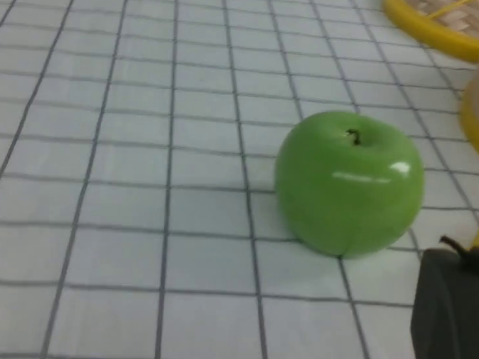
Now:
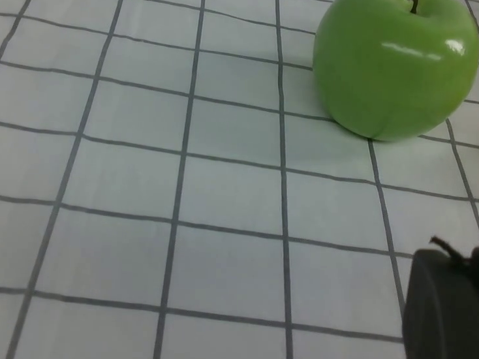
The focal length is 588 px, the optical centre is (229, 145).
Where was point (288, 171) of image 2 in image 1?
[263, 298]
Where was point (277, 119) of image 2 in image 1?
[248, 245]
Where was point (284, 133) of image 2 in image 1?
[256, 259]
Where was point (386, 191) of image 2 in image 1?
[359, 307]
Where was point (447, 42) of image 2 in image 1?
[392, 166]
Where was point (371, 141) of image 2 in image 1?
[340, 258]
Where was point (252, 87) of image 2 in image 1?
[222, 217]
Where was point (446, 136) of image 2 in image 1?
[410, 245]
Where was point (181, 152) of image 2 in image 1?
[159, 289]
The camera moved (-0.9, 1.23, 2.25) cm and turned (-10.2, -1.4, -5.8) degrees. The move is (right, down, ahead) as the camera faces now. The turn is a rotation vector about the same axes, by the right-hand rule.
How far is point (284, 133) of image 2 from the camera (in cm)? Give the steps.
In image 1: (256, 259)
Lens distortion: small
Corrected for the turn = (256, 259) rotated by (10.2, 1.4, 5.8) degrees = (264, 156)
Shift in y = 156 − 133 = 23 px
Pixels from centre = 156 − 145 = 11 px
Depth = (focal length × move down − pixels from centre × move ahead) ÷ shift = (588 × 1.23 − 11 × 2.25) ÷ 23 = (723.24 − 24.75) ÷ 23 = 698.49 ÷ 23 = 30.4 cm
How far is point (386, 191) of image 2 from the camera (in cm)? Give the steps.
In image 1: (359, 307)
Lens distortion: small
Corrected for the turn = (359, 307) rotated by (10.2, 1.4, 5.8) degrees = (358, 212)
Shift in x = 358 − 386 = -28 px
Pixels from centre = 358 − 229 = 129 px
Depth = (focal length × move right − pixels from centre × move ahead) ÷ shift = (588 × (-0.9) − 129 × 2.25) ÷ (-28) = (-529.2 − 290.25) ÷ (-28) = -819.45 ÷ (-28) = 29.3 cm
